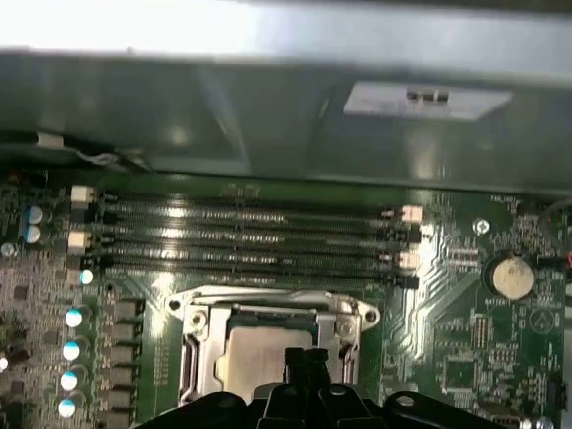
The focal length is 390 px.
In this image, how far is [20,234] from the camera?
184mm

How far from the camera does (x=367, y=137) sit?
110 mm

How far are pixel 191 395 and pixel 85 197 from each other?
0.102 metres

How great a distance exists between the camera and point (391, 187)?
188 mm

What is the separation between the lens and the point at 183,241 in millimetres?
184

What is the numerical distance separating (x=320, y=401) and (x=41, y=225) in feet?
0.494

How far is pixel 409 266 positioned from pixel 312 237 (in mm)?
46

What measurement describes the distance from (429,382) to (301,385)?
3.68 inches

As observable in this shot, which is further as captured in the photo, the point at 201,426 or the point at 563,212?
the point at 563,212

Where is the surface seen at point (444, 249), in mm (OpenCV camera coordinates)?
(77, 17, 189)

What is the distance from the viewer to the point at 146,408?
0.595 feet

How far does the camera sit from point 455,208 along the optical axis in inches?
7.48

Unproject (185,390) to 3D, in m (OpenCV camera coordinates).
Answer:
(-0.047, 0.082, 0.178)

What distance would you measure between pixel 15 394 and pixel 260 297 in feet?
0.412

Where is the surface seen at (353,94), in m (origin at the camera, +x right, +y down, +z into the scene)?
(0.014, -0.024, 0.078)

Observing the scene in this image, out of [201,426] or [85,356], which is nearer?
[201,426]

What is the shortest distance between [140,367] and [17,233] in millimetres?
88

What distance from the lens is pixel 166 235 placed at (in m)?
0.184

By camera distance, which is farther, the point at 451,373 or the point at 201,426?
the point at 451,373

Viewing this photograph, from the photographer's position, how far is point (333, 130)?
105 mm

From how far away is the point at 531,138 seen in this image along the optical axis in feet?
0.325
